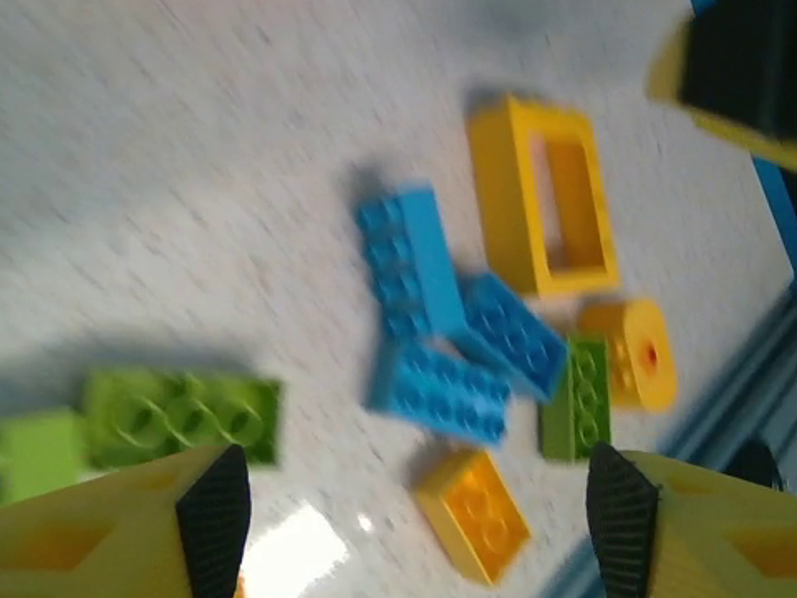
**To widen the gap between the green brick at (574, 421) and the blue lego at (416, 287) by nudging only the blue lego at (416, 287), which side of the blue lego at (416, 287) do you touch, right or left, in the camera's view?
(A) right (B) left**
(A) right

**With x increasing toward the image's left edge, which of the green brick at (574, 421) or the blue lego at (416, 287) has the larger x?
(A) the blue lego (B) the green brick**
(A) the blue lego

